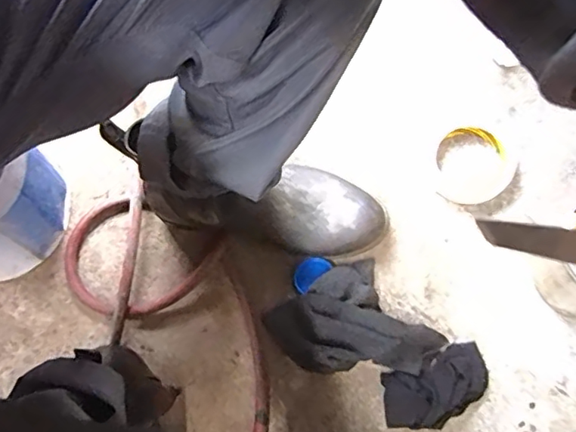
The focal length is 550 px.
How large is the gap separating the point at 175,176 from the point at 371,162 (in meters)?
0.265

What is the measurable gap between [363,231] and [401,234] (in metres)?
0.057

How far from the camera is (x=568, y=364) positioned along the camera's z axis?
1.790 feet

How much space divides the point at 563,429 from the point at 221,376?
0.339 meters

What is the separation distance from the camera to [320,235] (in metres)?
0.584

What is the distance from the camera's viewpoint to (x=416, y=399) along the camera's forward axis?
1.781 ft

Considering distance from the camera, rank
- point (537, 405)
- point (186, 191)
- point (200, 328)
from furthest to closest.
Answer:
point (200, 328) > point (537, 405) > point (186, 191)

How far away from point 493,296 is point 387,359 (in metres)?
0.130

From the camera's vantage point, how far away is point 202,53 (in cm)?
29.1

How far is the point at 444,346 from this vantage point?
0.567 metres

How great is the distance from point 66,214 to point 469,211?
47.1 cm

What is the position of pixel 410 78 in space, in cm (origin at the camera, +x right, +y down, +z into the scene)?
(14.6, -16.4, 65.9)

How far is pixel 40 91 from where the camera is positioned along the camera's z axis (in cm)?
33.8

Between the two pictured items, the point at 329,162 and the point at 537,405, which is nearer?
the point at 537,405

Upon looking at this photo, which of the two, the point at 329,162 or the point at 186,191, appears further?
the point at 329,162

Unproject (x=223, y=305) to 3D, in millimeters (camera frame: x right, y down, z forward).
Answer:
(-71, 98, 606)

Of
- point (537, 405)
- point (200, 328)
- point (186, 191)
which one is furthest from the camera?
point (200, 328)

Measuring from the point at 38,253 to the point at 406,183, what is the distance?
0.430m

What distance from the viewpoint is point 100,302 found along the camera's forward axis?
0.623m

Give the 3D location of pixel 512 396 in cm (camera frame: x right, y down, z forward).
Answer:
(22.2, 17.9, 54.4)

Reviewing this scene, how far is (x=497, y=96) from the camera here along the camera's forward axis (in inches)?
25.80

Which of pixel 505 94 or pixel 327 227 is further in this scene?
pixel 505 94

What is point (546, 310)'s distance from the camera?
56.5cm
